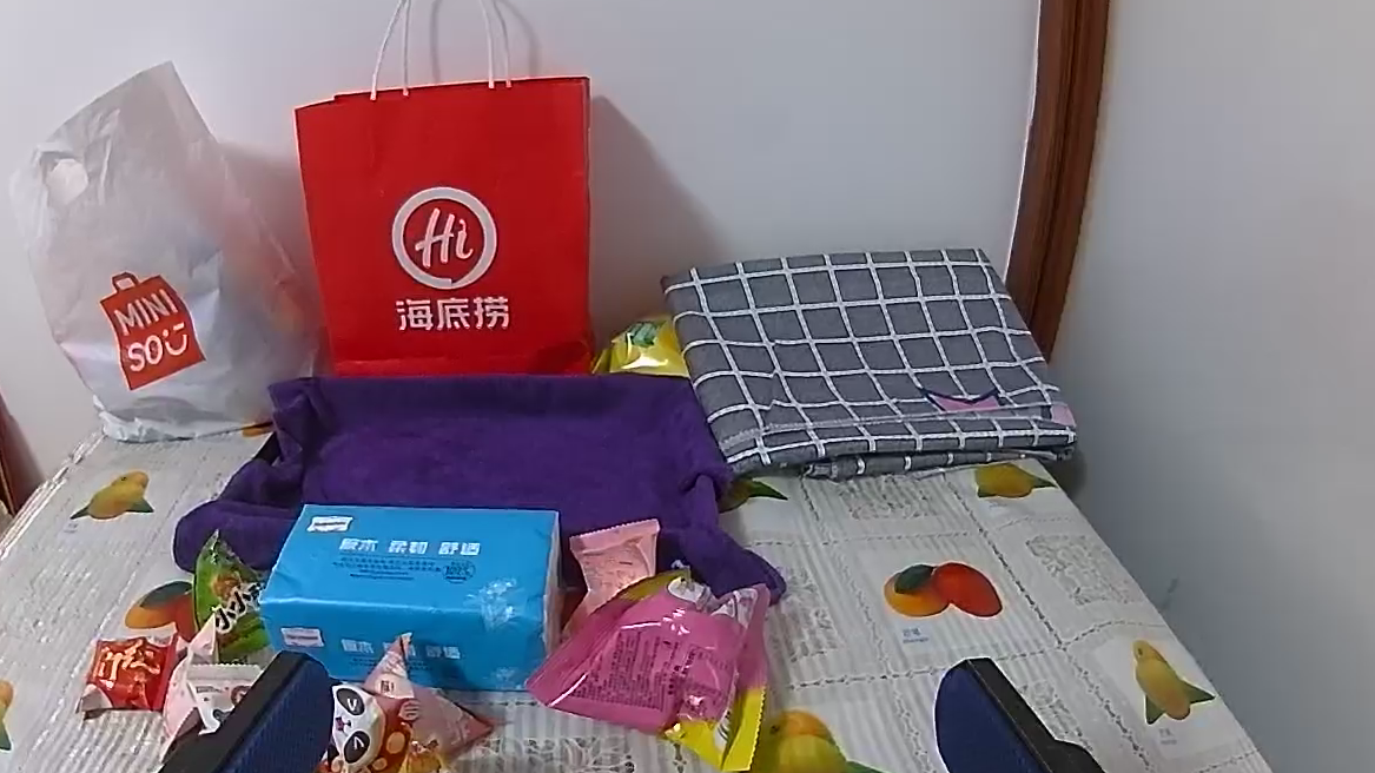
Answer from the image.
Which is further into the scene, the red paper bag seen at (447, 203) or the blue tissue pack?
red paper bag
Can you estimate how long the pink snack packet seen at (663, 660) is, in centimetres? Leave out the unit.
10.0
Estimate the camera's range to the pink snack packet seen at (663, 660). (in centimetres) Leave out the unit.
32.8
